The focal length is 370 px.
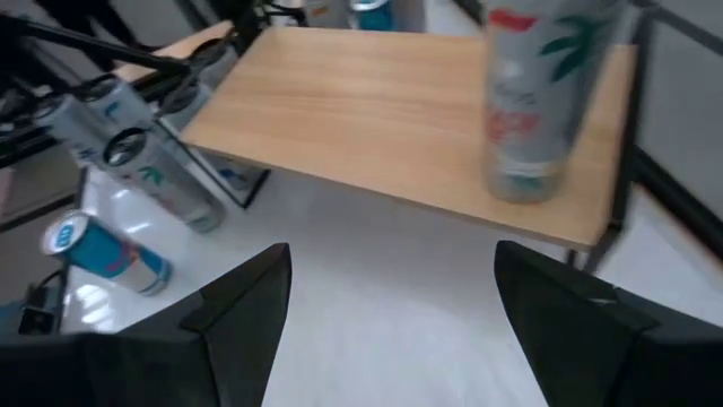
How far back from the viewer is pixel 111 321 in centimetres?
46.7

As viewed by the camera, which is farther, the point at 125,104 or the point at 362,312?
the point at 125,104

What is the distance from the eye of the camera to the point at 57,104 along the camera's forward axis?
1.609 ft

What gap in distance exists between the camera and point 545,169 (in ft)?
0.731

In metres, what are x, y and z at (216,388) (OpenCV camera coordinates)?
(-0.024, 0.032, 0.062)

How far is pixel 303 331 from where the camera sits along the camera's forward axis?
0.402 m

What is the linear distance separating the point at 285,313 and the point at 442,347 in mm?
302

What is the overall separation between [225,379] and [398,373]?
1.071 feet

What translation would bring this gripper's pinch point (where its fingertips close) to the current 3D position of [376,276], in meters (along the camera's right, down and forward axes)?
(0.010, 0.064, 0.307)

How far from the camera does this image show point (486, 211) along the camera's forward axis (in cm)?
26.0

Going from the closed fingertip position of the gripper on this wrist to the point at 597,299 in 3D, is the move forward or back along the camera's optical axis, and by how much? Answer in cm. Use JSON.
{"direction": "back", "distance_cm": 4.0}

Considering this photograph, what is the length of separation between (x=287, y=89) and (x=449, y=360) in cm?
32.0

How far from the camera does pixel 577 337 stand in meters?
0.073

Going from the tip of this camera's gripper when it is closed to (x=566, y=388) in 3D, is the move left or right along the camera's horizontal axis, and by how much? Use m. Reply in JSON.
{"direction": "right", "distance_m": 0.034}

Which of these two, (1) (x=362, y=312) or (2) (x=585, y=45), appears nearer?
(2) (x=585, y=45)

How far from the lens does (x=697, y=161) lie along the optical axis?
0.411 meters

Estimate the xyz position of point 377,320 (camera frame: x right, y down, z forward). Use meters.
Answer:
(0.021, 0.124, 0.389)

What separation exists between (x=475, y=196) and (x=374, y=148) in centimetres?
9.7

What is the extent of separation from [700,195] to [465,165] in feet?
0.908

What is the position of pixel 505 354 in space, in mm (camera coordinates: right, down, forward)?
(138, 142, 342)

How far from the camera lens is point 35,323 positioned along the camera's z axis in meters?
0.445

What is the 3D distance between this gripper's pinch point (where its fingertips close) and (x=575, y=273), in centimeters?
4.7

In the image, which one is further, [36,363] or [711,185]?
[711,185]

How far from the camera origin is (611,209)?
20.7 centimetres

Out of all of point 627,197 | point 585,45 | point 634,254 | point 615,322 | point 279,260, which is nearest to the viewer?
point 615,322

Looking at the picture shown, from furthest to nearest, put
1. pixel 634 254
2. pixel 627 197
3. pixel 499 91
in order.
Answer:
pixel 634 254
pixel 627 197
pixel 499 91

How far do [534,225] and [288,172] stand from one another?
208mm
